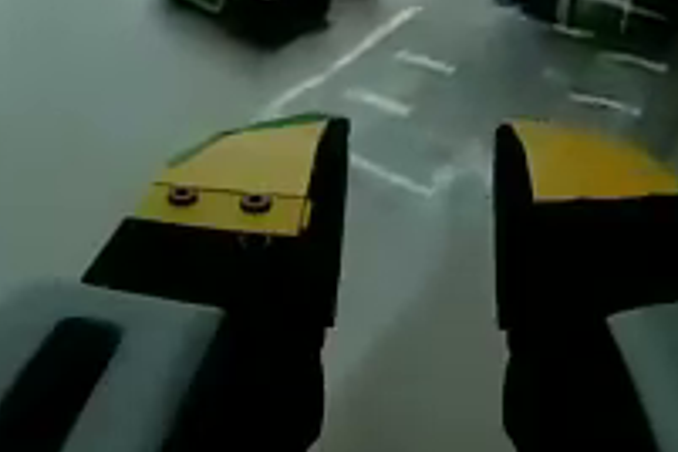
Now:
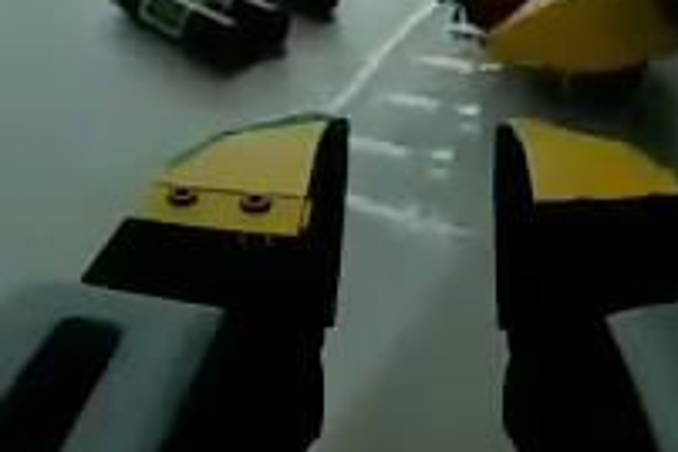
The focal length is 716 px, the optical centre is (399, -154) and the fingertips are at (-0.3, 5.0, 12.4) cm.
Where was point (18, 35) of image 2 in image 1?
[50, 18]
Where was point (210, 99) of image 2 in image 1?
[251, 72]
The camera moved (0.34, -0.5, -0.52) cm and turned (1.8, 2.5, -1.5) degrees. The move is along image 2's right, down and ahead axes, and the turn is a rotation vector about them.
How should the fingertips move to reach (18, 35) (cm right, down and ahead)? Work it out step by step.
Match in image 1: (50, 18)
Lens distortion: too large to triangulate
Depth ≈ 30.4 cm
Right of the camera ≈ -18.6 cm
Down from the camera ≈ 9.2 cm
From the fingertips = (right, down, depth) − fingertips = (-18.6, 9.2, 30.4) − (-0.3, 5.0, 12.4) = (-18.3, 4.2, 18.0) cm
If I closed now, would that point be between the fingertips? no
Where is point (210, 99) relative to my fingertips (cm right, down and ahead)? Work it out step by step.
Match in image 1: (251, 72)
Lens distortion: too large to triangulate
Depth ≈ 25.2 cm
Right of the camera ≈ -7.1 cm
Down from the camera ≈ 9.6 cm
From the fingertips = (right, down, depth) − fingertips = (-7.1, 9.6, 25.2) − (-0.3, 5.0, 12.4) = (-6.8, 4.6, 12.8) cm
If I closed now, would that point be between the fingertips? no
